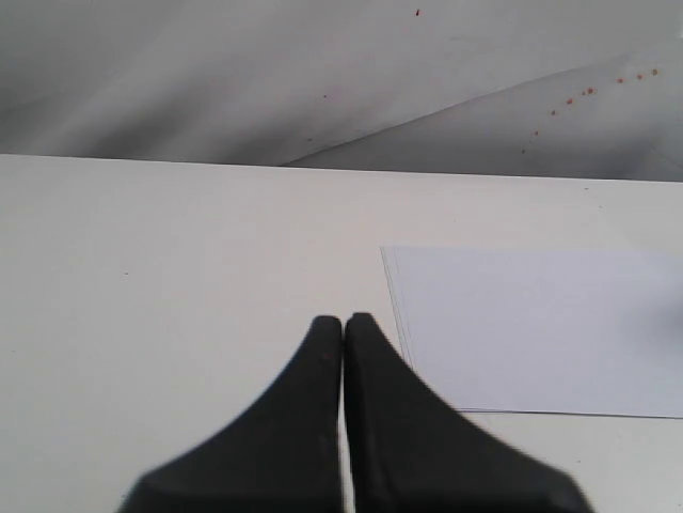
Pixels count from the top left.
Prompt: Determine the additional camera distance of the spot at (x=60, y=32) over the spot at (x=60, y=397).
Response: 33.3 centimeters

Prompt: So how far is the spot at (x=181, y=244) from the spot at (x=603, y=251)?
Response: 43.8 centimeters

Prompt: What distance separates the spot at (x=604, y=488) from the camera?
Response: 32.2 centimeters

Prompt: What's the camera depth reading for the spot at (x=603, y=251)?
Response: 56.2 centimeters

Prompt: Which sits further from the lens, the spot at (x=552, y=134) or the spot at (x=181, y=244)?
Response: the spot at (x=552, y=134)

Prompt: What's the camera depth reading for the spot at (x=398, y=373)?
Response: 8.9 centimeters

